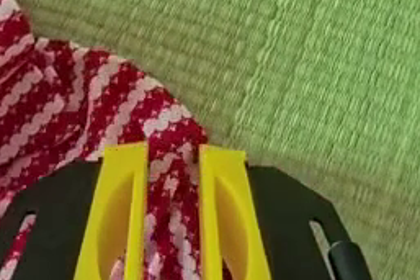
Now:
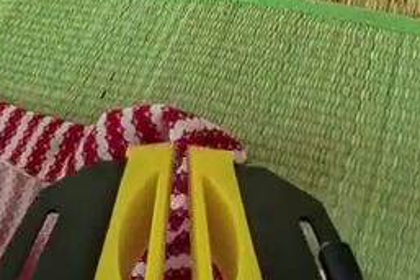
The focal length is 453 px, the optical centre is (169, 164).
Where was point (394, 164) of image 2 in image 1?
out of view
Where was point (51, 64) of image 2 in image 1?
out of view
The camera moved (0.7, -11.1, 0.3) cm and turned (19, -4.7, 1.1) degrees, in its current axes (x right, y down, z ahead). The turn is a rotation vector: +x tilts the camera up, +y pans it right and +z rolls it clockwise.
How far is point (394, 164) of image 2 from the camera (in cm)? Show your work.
In image 1: out of view, so can't triangulate
Depth by eye ≈ 28.8 cm
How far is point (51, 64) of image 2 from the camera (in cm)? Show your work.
In image 1: out of view, so can't triangulate
Depth by eye ≈ 39.3 cm
